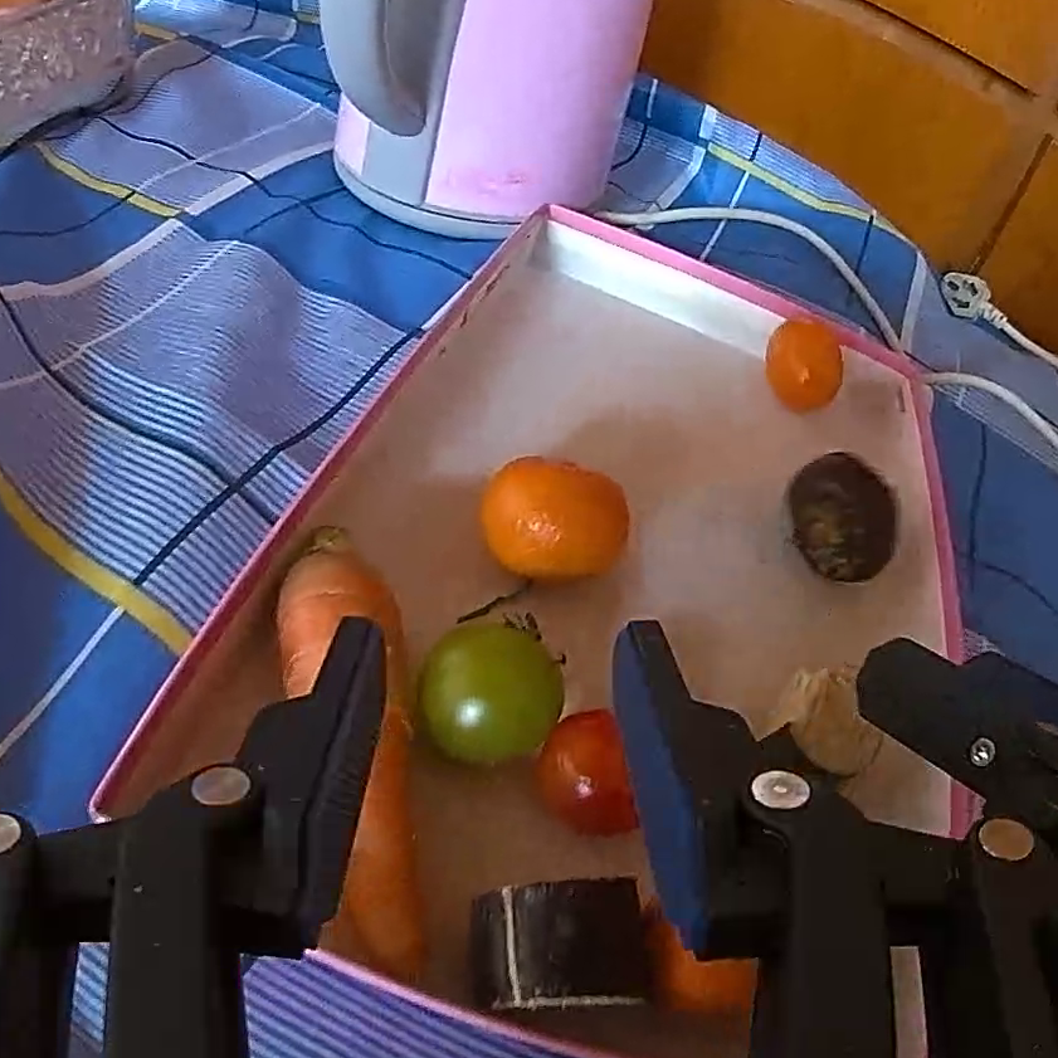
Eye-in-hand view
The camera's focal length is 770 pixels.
[request] Which direction, right or left in the image, do you nudge the carrot at pixel (330, 584) to move it farther from the orange at pixel (554, 522)?
Options: left | right
[reply] left
[request] Seen from the camera, in which direction would pushing the carrot at pixel (330, 584) sideways never bring it nearer to the orange at pixel (554, 522): left or right?
Options: left | right
[reply] left
